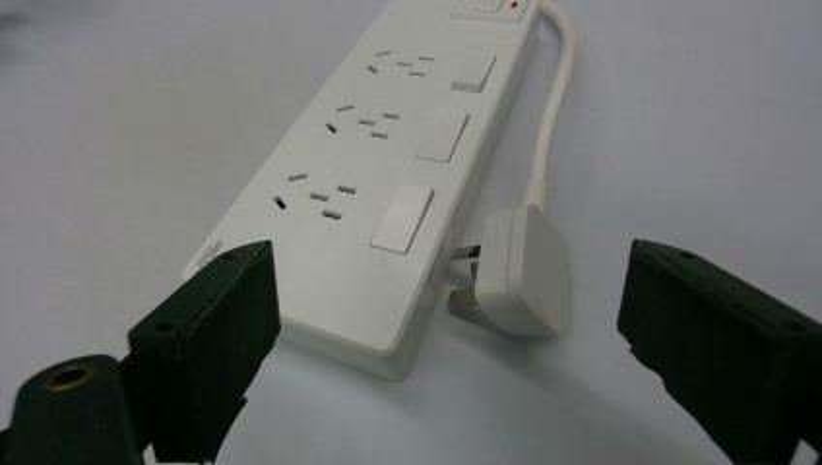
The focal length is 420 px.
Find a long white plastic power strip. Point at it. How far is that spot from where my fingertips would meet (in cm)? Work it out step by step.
Where the fingertips would meet: pixel (443, 256), depth ≈ 11.2 cm
Long white plastic power strip: pixel (357, 198), depth ≈ 16.0 cm
Ahead = object depth - fingertip depth = 16.0 - 11.2 = 4.8 cm
Right of the fingertips ≈ -2.9 cm
Down from the fingertips ≈ -1.9 cm
Distance = √(ahead² + right² + down²) = √(4.8² + (-2.9)² + (-1.9)²) = 5.9 cm
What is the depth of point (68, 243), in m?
0.202
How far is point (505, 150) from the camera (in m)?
0.200
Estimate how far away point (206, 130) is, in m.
0.240
